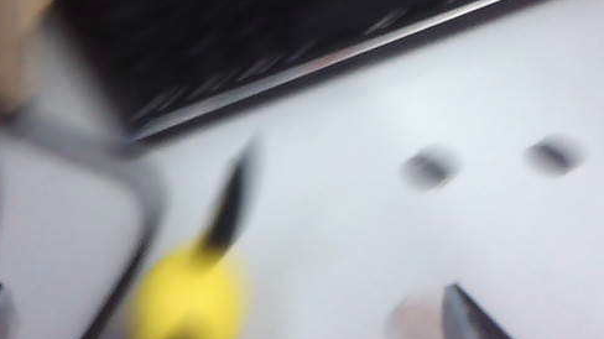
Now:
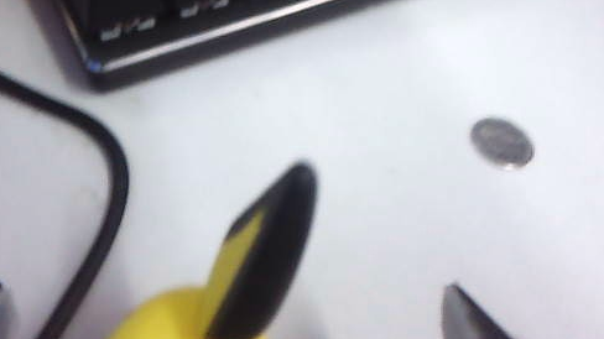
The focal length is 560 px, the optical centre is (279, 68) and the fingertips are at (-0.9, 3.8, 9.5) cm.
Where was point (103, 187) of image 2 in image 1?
[138, 221]
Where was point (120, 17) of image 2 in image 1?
[150, 101]
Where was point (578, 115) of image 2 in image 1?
[491, 145]
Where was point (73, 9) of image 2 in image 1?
[117, 98]
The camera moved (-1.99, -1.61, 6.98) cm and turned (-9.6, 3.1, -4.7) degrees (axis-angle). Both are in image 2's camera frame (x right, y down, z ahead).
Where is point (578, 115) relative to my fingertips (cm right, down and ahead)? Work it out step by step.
In image 1: (491, 145)
Lens distortion: small
Corrected for the turn = (491, 145) rotated by (9.6, -3.1, 4.7) degrees = (452, 66)
Disparity in x = 452 - 578 = -126 px
Pixels from centre = 452 - 279 = 173 px
Depth = (focal length · move right - pixels from centre · move ahead) / disparity = (560 · (-1.99) - 173 · 6.98) / (-126) = (-1114.4 - 1207.54) / (-126) = -2321.94 / (-126) = 18.4 cm
Right of the camera = (x - centre x) · depth / focal length = (578 - 279) · 18.4 / 560 = 9.8 cm
Down from the camera = (y - centre y) · depth / focal length = (115 - 68) · 18.4 / 560 = 1.5 cm
From the fingertips = (right, down, depth) - fingertips = (9.8, 1.5, 18.4) - (-0.9, 3.8, 9.5) = (10.7, -2.3, 8.9) cm
Between the fingers? no
